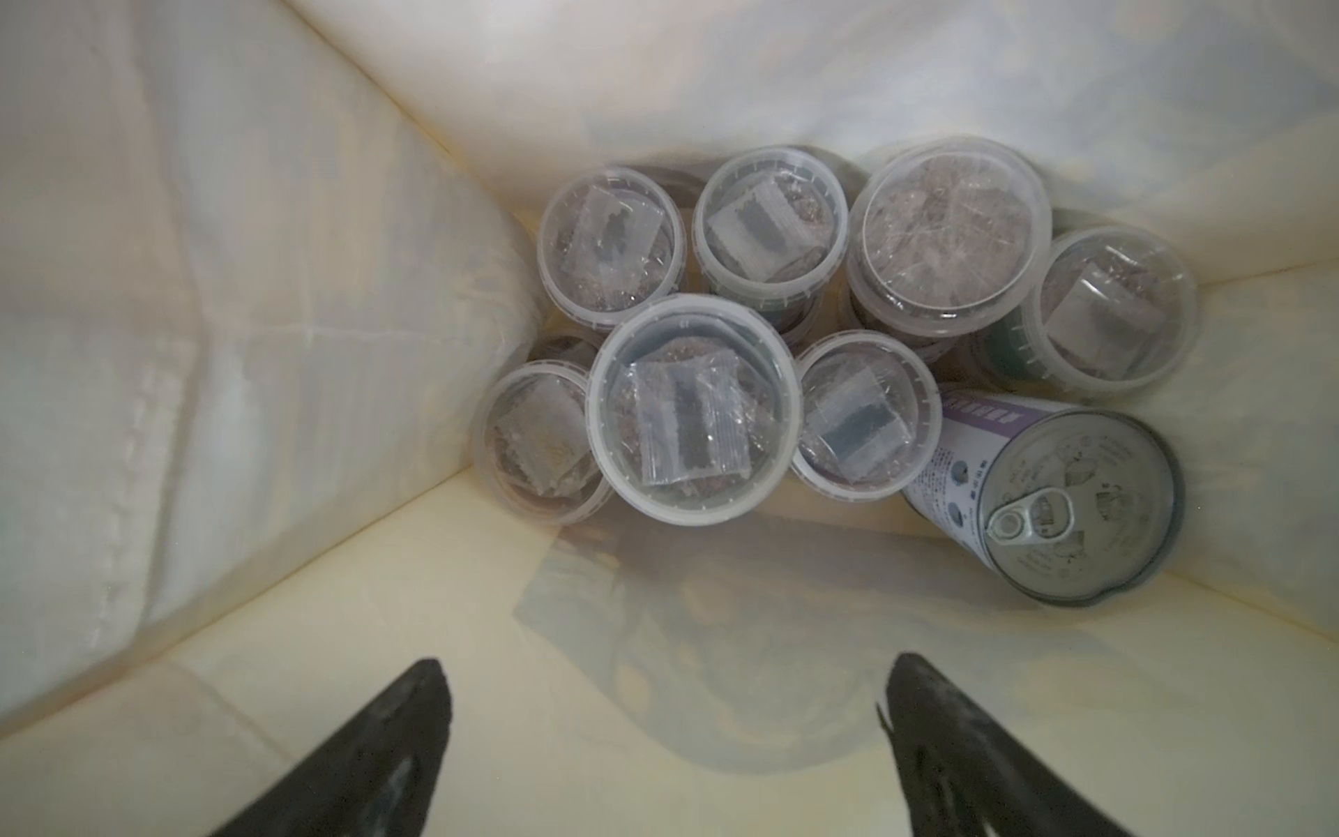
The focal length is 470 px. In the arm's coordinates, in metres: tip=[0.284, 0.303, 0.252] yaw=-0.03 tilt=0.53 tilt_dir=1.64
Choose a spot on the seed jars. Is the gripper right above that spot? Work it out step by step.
Seed jars: pixel (692, 412)
Where the gripper would land: (684, 556)
Error right in the picture ≈ 0.004 m
Error up in the picture ≈ 0.055 m
Picture right, in the arm's axes = (cos(yaw), sin(yaw)) = (cos(-0.03), sin(-0.03)) = (1.000, -0.030)
Picture up, in the arm's axes = (-sin(yaw), cos(yaw)) = (0.030, 1.000)
Move = error right · picture right + error up · picture up = 0.004 · (1.000, -0.030) + 0.055 · (0.030, 1.000) = (0.006, 0.055) m
New position = tip + move = (0.284, 0.303) + (0.006, 0.055) = (0.290, 0.358) m
Length of the move = √(0.006² + 0.055²) = 0.055 m
Lined up (within 0.02 m)? 0.055 ≥ 0.02, so no
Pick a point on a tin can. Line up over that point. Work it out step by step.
Tin can: pixel (1071, 501)
Where the gripper would land: (684, 556)
Error right in the picture ≈ 0.149 m
Error up in the picture ≈ 0.026 m
Picture right, in the arm's axes = (cos(yaw), sin(yaw)) = (cos(-0.03), sin(-0.03)) = (1.000, -0.030)
Picture up, in the arm's axes = (-sin(yaw), cos(yaw)) = (0.030, 1.000)
Move = error right · picture right + error up · picture up = 0.149 · (1.000, -0.030) + 0.026 · (0.030, 1.000) = (0.150, 0.022) m
New position = tip + move = (0.284, 0.303) + (0.150, 0.022) = (0.434, 0.325) m
Length of the move = √(0.150² + 0.022²) = 0.152 m
Lined up before moving (within 0.02 m)? 0.152 ≥ 0.02, so no
